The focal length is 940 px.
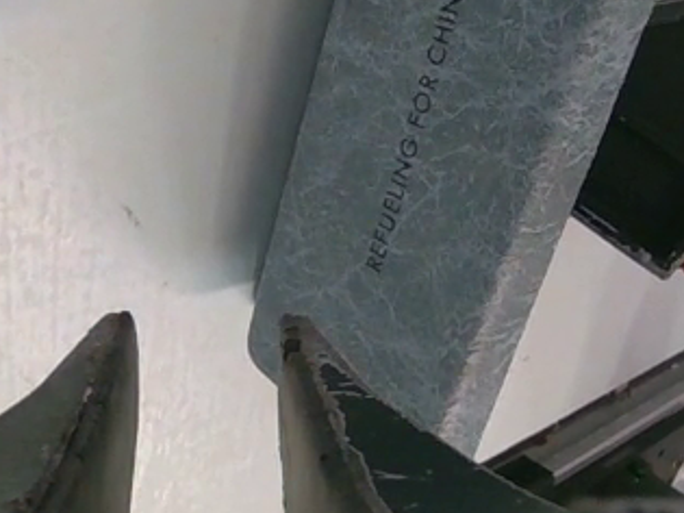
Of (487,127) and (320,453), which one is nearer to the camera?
(320,453)

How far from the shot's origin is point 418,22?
0.201 m

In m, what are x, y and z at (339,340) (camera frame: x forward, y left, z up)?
(0.225, 0.001, -0.020)

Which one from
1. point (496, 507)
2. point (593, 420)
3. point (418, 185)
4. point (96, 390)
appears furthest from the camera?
point (593, 420)

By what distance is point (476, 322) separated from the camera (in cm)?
20.1

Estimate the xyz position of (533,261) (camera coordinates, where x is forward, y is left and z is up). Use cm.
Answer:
(20.1, -3.9, -0.1)

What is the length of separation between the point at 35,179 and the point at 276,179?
0.251ft

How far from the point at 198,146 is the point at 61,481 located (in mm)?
159

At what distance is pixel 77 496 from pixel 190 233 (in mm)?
166

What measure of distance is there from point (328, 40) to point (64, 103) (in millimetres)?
63

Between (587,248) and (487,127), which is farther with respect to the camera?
(587,248)

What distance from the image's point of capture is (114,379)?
112 mm

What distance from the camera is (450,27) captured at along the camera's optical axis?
0.643 feet

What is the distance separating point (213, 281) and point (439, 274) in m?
0.078

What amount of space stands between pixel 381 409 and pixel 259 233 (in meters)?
0.163

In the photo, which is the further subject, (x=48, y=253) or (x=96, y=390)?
(x=48, y=253)

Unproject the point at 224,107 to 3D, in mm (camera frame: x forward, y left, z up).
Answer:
(232, 30, 38)

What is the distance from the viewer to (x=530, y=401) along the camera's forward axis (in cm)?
46.0

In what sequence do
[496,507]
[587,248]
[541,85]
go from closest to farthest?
1. [496,507]
2. [541,85]
3. [587,248]

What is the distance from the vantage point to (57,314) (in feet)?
0.730

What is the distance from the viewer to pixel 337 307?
0.225m

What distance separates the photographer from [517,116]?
18.8cm

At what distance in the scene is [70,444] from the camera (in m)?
0.090
